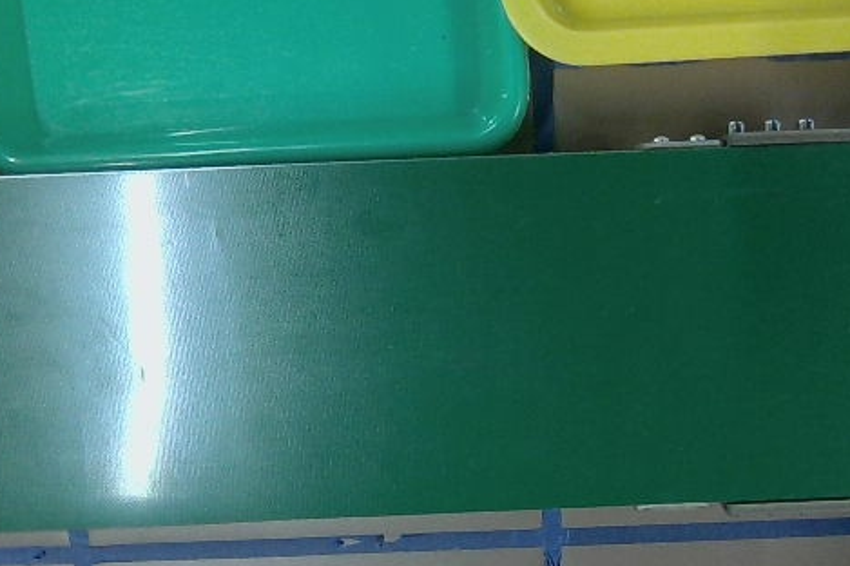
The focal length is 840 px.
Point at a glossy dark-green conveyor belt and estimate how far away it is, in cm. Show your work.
Pixel: (526, 331)
Opposite edges: (421, 160), (435, 510)
Size in pixels = √((435 − 421)² + (510 − 160)²) = 350 px
True size ≈ 14.6 cm
Distance = focal length × true size / size in pixels = 840 × 14.6 / 350 = 35.0 cm
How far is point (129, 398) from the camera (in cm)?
35.2
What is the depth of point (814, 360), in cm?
35.2
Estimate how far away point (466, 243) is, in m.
0.34
